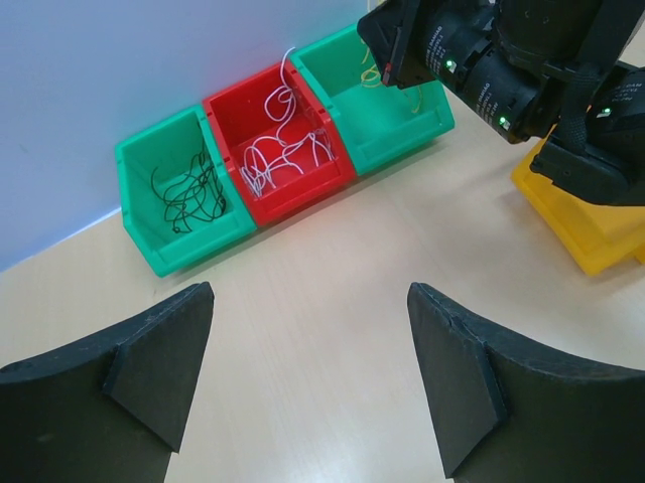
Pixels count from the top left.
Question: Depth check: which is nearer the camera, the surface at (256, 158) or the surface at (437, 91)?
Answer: surface at (437, 91)

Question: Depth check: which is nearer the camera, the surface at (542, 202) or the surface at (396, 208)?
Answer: surface at (542, 202)

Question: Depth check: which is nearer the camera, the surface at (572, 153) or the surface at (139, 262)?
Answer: surface at (572, 153)

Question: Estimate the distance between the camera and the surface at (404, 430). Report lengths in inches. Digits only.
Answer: 12.3

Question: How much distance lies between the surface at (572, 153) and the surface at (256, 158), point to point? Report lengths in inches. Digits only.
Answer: 14.4

